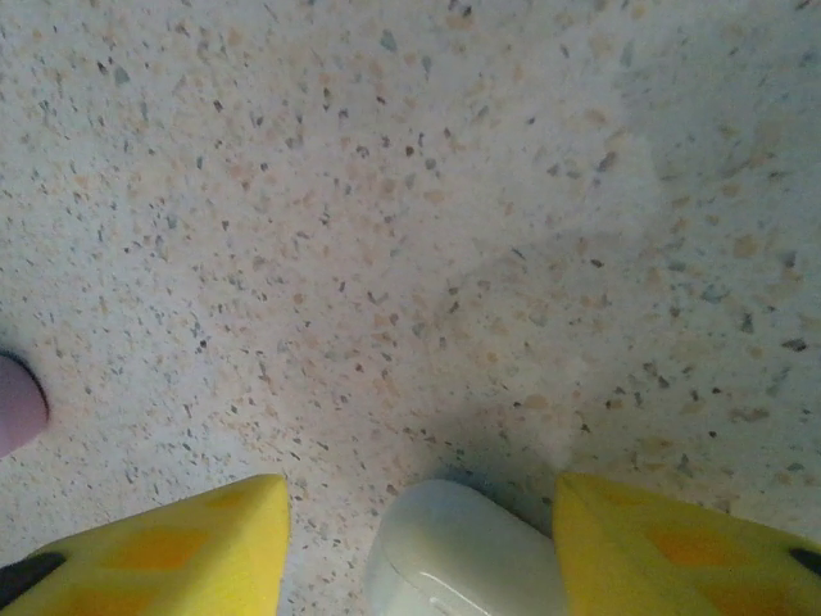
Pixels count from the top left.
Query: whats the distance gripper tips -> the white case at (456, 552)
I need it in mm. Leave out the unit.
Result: 13
